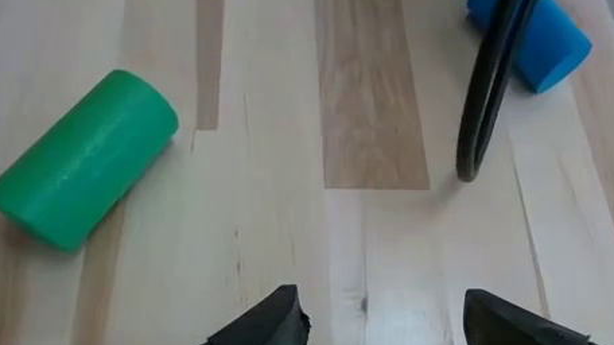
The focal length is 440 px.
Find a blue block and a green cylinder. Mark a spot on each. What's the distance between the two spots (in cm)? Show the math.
Blue block: at (552, 51), depth ~ 19.9 cm
Green cylinder: at (62, 185), depth ~ 13.7 cm
Gap across the image ~ 19.5 cm
Depth gap = 19.9 - 13.7 = 6.2 cm
Distance = sqrt(gap across the image**2 + depth gap**2) = sqrt(19.5**2 + 6.2**2) = 20.5 cm
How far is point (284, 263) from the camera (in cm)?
16.6
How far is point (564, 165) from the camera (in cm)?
20.8
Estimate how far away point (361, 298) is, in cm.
16.6
